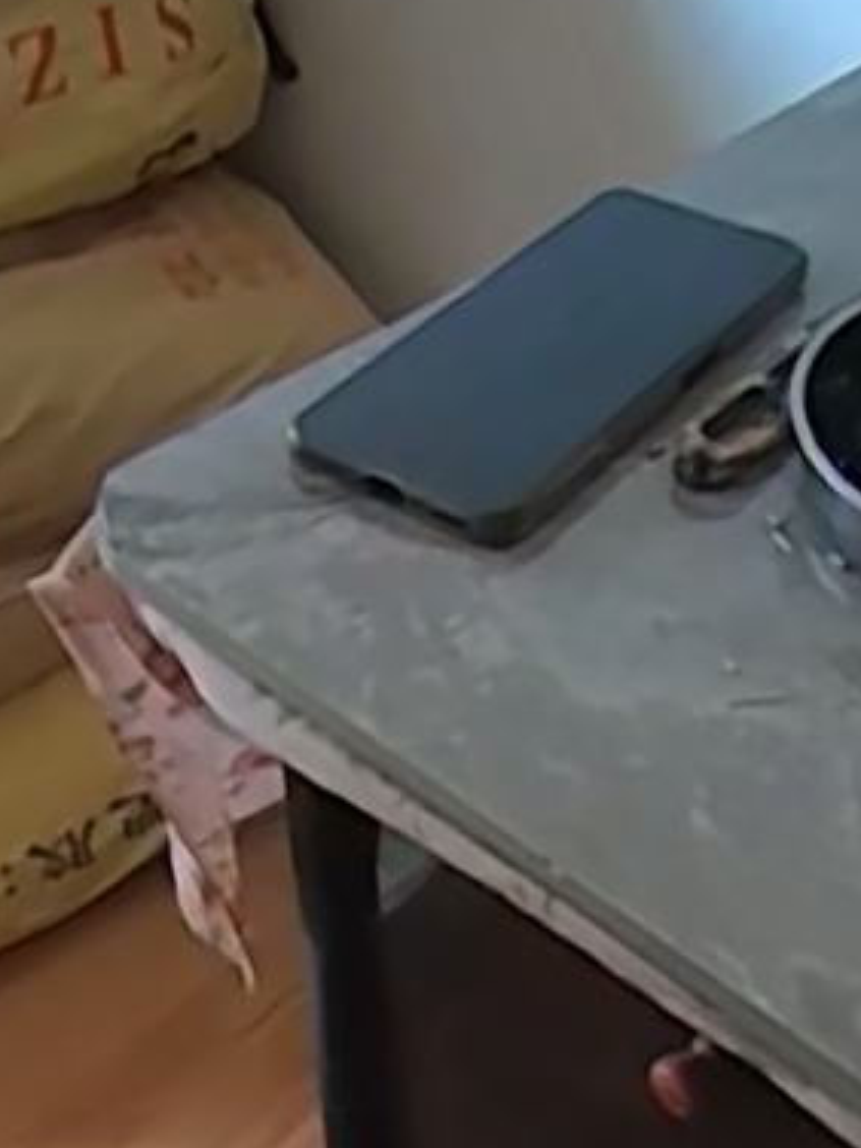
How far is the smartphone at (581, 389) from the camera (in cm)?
54.8
